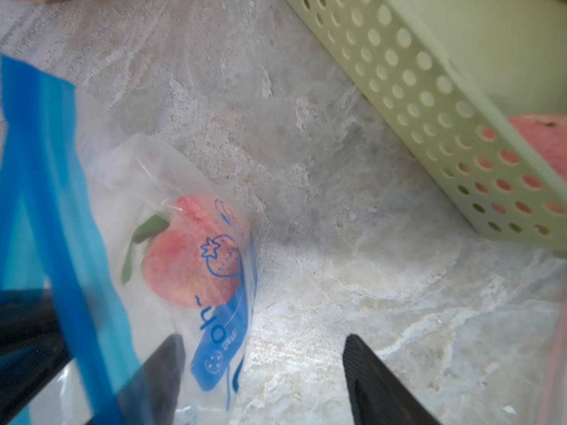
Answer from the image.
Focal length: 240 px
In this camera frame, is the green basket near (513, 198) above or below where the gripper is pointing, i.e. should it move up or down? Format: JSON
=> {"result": "up"}
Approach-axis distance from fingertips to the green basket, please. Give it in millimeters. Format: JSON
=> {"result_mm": 56}
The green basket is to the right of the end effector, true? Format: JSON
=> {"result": true}
